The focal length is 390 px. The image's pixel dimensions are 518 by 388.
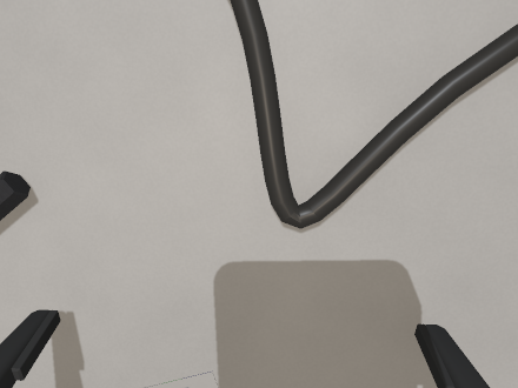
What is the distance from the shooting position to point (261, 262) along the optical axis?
10.7 cm

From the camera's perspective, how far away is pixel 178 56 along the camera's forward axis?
96 mm

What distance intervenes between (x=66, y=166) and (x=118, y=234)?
0.074 feet

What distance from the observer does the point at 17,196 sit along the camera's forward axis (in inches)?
3.89

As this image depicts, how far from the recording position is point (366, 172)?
95 millimetres

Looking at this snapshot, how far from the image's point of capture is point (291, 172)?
101 mm

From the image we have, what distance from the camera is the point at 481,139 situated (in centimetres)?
9.8

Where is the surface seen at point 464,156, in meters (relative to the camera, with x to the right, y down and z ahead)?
(0.051, -0.010, 0.099)

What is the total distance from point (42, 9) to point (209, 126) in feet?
0.162

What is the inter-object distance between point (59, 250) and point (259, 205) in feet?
0.189

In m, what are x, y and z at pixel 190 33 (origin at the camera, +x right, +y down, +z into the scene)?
(-0.017, -0.039, 0.095)

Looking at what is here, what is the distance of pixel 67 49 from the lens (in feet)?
0.316

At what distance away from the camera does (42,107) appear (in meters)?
0.100

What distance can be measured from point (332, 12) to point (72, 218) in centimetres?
8.6

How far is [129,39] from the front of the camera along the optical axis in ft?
0.313

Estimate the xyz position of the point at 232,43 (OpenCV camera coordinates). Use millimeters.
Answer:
(-6, -37, 95)

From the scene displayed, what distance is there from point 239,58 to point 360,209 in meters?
0.049
